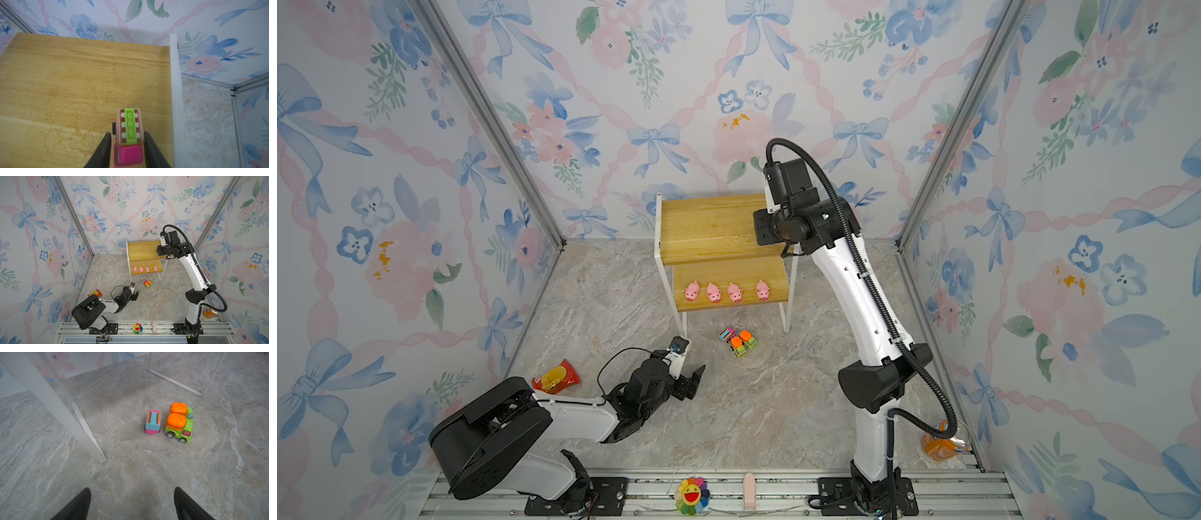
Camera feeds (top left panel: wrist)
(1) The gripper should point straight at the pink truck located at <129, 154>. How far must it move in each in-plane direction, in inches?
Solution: right: 0.1 inches, then down: 0.1 inches
